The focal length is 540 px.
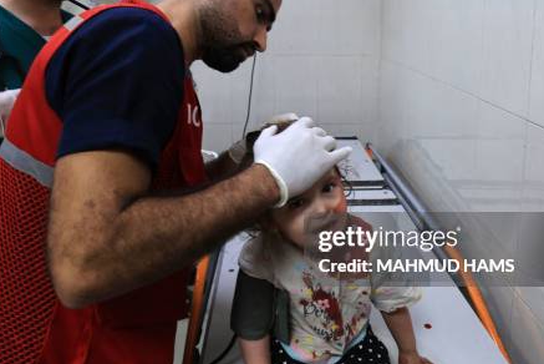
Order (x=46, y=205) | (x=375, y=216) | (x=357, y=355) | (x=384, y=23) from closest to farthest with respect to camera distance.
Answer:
(x=46, y=205)
(x=357, y=355)
(x=375, y=216)
(x=384, y=23)

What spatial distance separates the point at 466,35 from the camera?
166cm

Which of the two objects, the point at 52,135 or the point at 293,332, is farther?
the point at 293,332

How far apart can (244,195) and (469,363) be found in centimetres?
75

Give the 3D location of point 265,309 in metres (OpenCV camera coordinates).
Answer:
(-0.01, 0.28, 1.19)

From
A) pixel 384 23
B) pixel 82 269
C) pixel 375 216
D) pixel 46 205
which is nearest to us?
pixel 82 269

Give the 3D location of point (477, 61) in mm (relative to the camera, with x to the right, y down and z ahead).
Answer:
(586, -345, 1574)

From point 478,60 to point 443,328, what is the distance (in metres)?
0.75

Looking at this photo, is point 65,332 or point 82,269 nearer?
point 82,269

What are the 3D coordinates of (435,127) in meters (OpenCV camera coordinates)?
(0.59, -0.20, 2.00)

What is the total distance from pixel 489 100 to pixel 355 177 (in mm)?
781

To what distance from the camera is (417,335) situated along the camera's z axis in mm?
1322

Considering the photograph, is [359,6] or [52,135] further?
[359,6]

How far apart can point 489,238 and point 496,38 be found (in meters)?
0.54

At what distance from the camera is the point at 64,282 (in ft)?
2.26

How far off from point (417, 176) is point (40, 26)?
1538mm

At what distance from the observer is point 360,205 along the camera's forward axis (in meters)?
1.92

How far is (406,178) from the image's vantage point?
7.97ft

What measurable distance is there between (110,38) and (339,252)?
2.26 feet

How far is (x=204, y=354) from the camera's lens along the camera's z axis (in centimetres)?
128

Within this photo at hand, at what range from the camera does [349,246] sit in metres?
1.19

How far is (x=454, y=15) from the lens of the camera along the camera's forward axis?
176 cm

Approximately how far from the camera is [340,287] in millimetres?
1197
